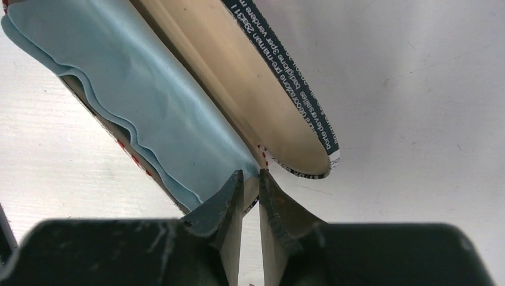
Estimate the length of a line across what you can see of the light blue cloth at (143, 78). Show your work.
Real size ≈ 4.6 cm
Edges: (106, 118), (169, 52)
Size in the image = √((169 - 106)² + (118 - 52)²) = 91 px
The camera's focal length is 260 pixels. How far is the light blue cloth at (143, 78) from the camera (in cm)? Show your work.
Distance from the camera = focal length × real size / size in the image = 260 × 4.6 / 91 = 13.1 cm
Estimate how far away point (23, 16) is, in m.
0.110
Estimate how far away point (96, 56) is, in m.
0.123
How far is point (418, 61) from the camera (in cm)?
13.2
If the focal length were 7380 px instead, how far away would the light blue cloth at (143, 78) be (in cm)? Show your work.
Distance from the camera = focal length × real size / size in the image = 7380 × 4.6 / 91 = 373.1 cm
